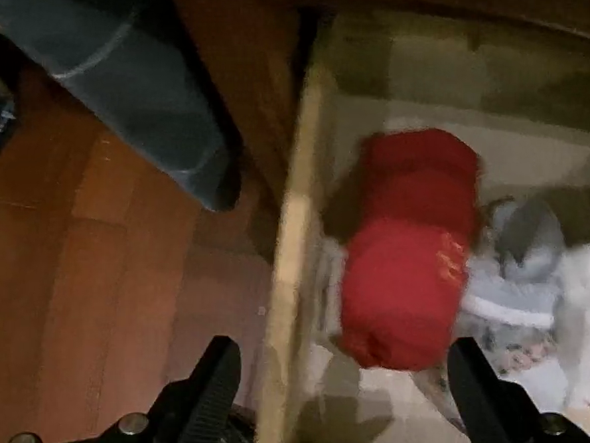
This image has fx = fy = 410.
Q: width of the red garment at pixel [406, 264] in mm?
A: 60
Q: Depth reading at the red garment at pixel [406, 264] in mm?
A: 182
